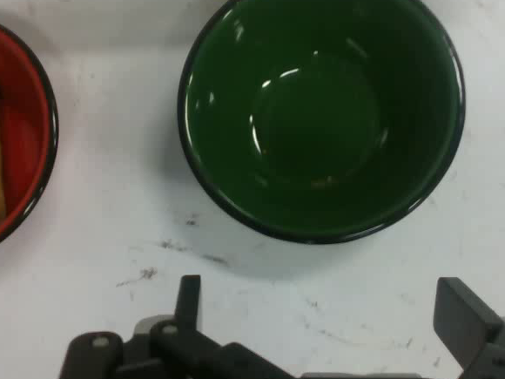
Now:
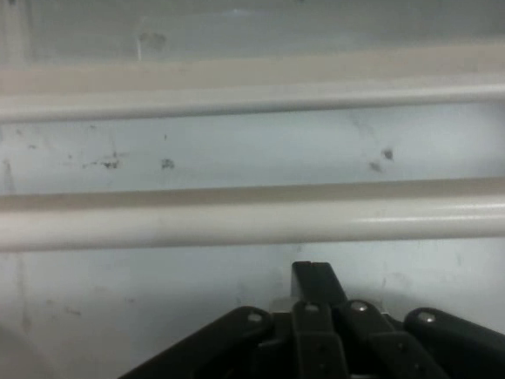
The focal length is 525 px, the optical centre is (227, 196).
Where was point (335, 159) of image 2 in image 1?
out of view
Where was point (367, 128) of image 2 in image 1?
out of view
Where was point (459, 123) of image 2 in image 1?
out of view
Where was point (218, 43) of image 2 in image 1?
out of view
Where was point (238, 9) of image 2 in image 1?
out of view
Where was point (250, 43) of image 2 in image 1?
out of view
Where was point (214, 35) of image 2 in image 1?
out of view
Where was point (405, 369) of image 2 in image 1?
on the gripper
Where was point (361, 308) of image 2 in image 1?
on the gripper
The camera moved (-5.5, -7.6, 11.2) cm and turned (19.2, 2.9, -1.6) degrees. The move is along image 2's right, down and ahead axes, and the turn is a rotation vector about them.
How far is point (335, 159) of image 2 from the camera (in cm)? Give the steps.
Same point in image 1: out of view, so can't triangulate
Depth by eye ≈ 30.6 cm
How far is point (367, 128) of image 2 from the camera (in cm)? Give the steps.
Same point in image 1: out of view, so can't triangulate
Depth by eye ≈ 30.9 cm
